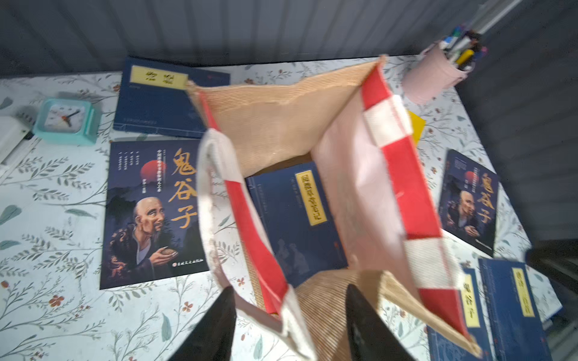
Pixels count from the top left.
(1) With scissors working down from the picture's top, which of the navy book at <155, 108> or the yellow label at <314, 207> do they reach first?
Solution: The navy book.
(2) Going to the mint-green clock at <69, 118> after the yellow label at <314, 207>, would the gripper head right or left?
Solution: Left.
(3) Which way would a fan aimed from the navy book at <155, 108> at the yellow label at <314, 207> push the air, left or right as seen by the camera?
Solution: Right.
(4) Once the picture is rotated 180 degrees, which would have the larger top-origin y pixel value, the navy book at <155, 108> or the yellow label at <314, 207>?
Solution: The navy book.
